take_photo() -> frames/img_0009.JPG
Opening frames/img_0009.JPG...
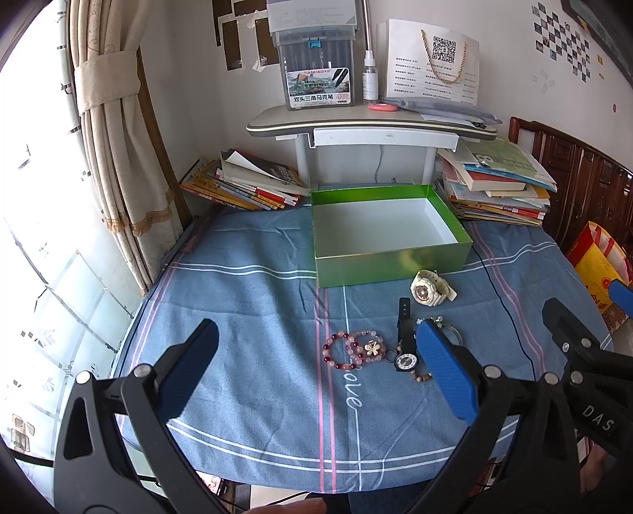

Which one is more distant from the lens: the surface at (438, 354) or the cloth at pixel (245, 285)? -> The cloth at pixel (245, 285)
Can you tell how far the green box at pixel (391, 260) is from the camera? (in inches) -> 14.5 inches
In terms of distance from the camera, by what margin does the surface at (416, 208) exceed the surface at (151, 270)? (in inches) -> 4.3 inches
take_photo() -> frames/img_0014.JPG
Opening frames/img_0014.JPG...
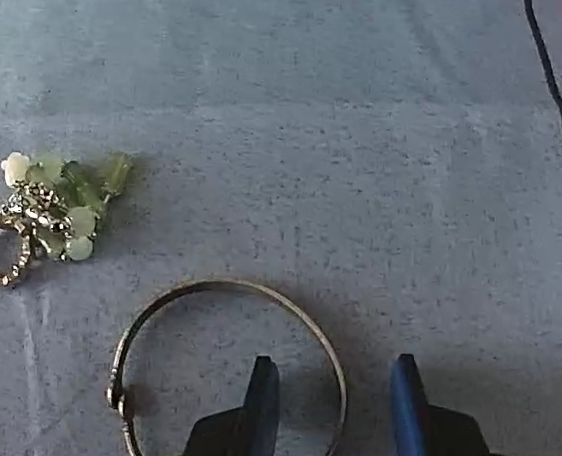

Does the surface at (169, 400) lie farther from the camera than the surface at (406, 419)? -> Yes
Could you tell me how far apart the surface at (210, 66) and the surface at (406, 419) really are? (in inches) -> 4.9 inches
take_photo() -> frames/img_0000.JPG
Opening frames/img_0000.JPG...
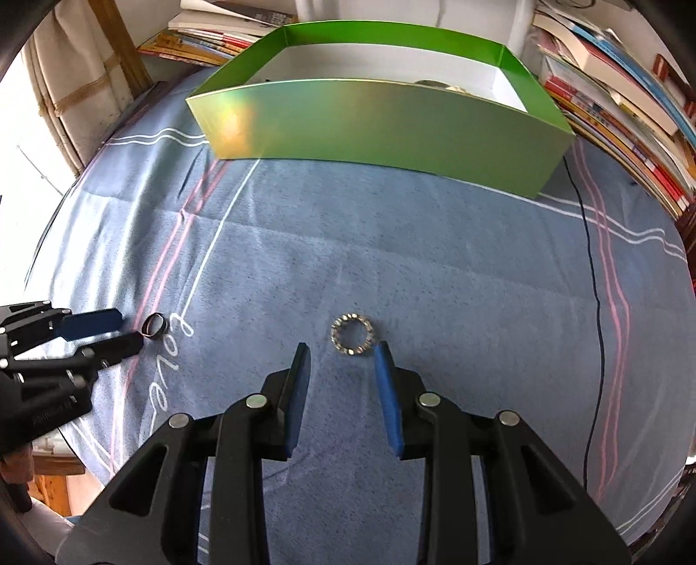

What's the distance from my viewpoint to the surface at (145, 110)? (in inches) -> 11.9 inches
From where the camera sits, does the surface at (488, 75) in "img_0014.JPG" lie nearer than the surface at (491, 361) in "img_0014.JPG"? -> No
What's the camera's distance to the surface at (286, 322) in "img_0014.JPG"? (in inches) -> 5.3 inches
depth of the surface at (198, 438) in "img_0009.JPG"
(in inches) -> 8.8 inches
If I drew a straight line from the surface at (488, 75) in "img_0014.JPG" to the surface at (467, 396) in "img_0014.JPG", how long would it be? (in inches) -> 4.1 inches
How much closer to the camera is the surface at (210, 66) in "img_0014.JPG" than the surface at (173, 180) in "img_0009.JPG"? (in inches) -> 12.4 inches
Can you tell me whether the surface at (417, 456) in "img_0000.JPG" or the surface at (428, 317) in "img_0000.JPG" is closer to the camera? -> The surface at (417, 456) in "img_0000.JPG"
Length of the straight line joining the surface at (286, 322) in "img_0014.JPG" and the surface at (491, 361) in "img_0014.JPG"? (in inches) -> 2.1 inches
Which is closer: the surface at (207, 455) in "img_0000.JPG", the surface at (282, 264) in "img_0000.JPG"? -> The surface at (207, 455) in "img_0000.JPG"
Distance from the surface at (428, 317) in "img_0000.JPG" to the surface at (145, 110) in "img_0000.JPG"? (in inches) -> 21.4 inches
